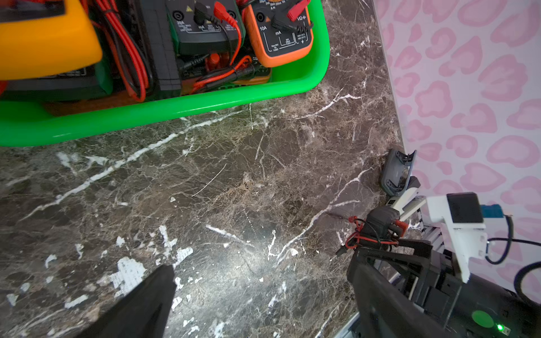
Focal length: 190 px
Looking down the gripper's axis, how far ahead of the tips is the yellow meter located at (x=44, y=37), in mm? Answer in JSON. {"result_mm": 61}
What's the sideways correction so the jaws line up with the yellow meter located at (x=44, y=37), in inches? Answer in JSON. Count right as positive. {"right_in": -5}
